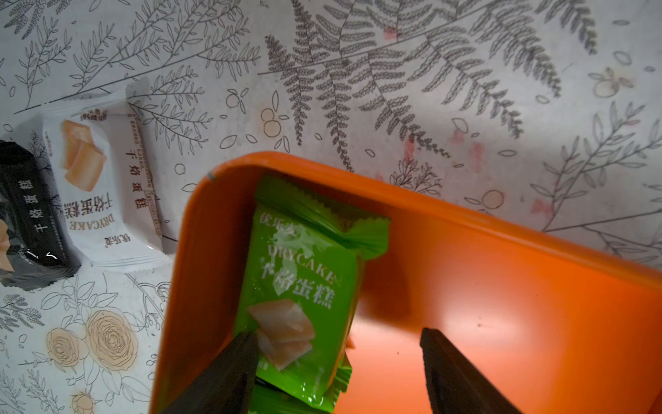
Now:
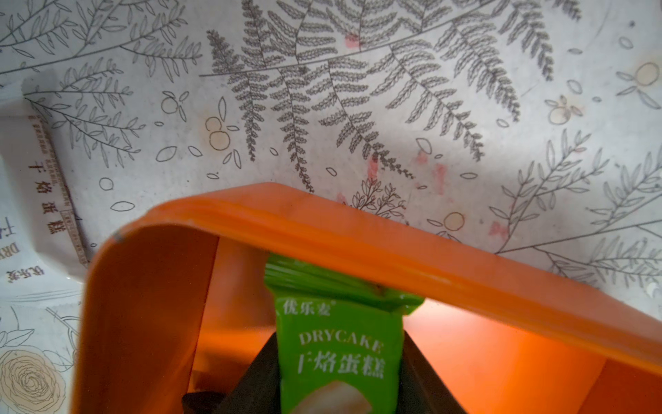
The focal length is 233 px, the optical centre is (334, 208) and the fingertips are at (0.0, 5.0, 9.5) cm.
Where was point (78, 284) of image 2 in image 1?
[154, 252]
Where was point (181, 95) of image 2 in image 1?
[242, 92]
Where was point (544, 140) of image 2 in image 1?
[590, 115]
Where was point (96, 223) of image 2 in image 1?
[170, 202]
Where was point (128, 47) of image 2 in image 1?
[203, 55]
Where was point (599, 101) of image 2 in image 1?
[653, 71]
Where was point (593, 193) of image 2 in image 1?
[651, 168]
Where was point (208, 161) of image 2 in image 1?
[261, 147]
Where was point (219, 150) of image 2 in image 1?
[271, 137]
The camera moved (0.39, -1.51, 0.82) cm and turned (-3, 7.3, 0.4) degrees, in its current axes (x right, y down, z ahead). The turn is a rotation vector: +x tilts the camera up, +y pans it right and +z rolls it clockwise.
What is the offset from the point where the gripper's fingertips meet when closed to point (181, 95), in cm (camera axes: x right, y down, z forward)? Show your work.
Same point in image 1: (242, 92)
Lens distortion: small, but non-square pixels can throw off triangulation
Depth ~ 9.7 cm
Right of the camera ~ -6.4 cm
Down from the camera ~ -4.4 cm
From the fingertips = (right, down, depth) - fingertips = (-6.4, -4.4, 9.7) - (0.0, 5.0, 9.5) = (-6.4, -9.4, 0.2) cm
Between the fingers? no
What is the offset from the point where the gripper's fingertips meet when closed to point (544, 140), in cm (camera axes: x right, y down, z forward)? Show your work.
Same point in image 1: (590, 115)
Lens distortion: small
Corrected for the turn = (590, 115) rotated by (3, -7.3, -0.4) degrees = (536, 111)
Shift in y = 111 - 140 = -29 px
Pixels from centre = 111 - 208 = -97 px
Depth = (focal length * move down - pixels from centre * move ahead) / shift = (233 * (-1.51) - (-97) * 0.82) / (-29) = (-351.83 - (-79.54)) / (-29) = -272.29 / (-29) = 9.4 cm
Right of the camera ~ 8.5 cm
Down from the camera ~ -2.5 cm
From the fingertips = (right, down, depth) - fingertips = (8.5, -2.5, 9.4) - (0.0, 5.0, 9.5) = (8.5, -7.5, -0.1) cm
Between the fingers? no
